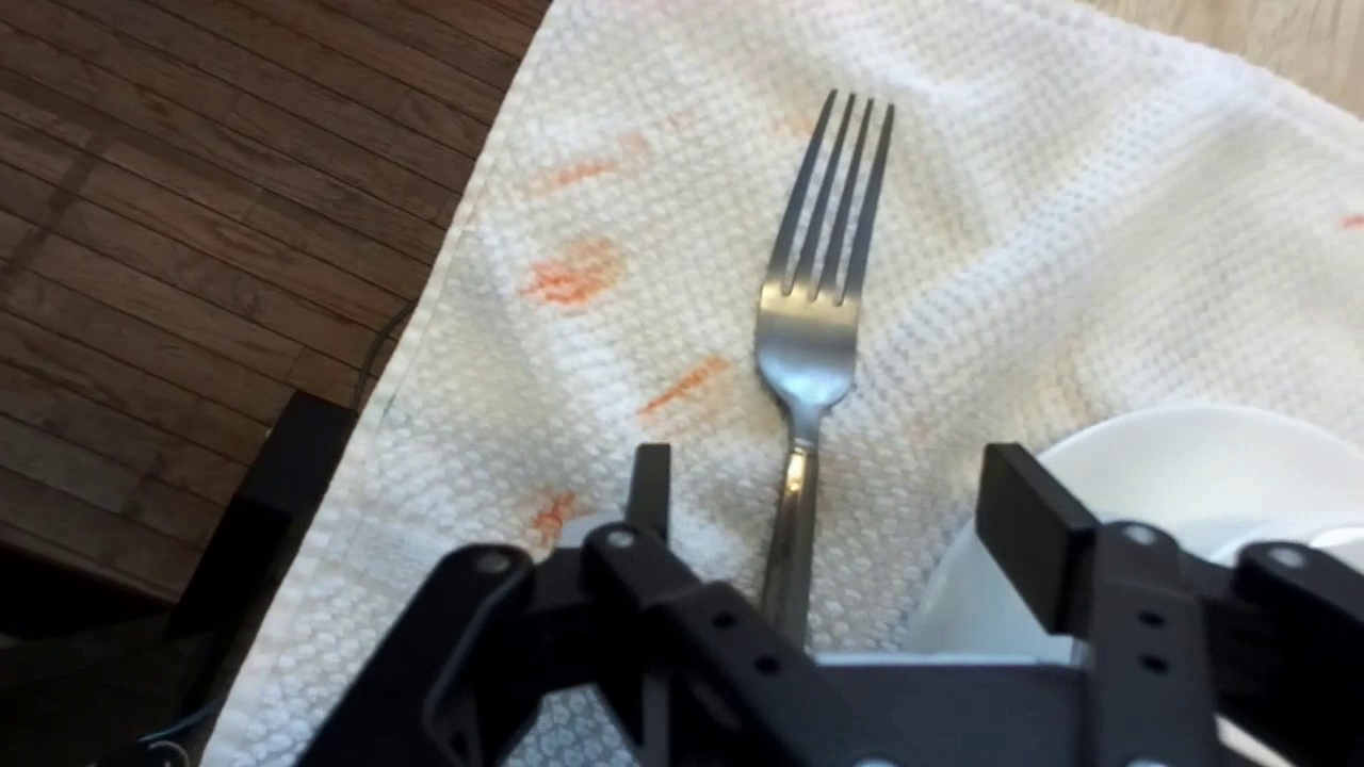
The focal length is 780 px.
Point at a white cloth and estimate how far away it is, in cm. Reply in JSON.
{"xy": [1120, 241], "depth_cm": 21.4}
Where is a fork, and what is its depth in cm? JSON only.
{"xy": [807, 305], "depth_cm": 19.9}
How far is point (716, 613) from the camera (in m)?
0.095
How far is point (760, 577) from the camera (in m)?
0.189
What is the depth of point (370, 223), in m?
1.129
